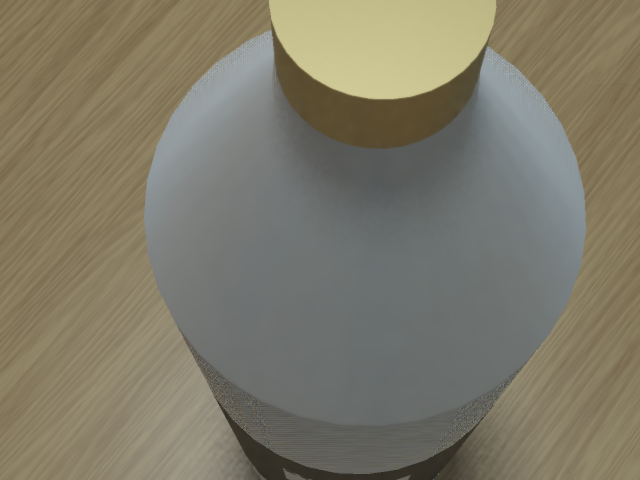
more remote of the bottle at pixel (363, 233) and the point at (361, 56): The bottle at pixel (363, 233)
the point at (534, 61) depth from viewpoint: 48.8 cm
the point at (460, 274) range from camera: 18.3 cm
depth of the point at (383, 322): 18.6 cm
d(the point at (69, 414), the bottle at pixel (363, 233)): 29.7 cm
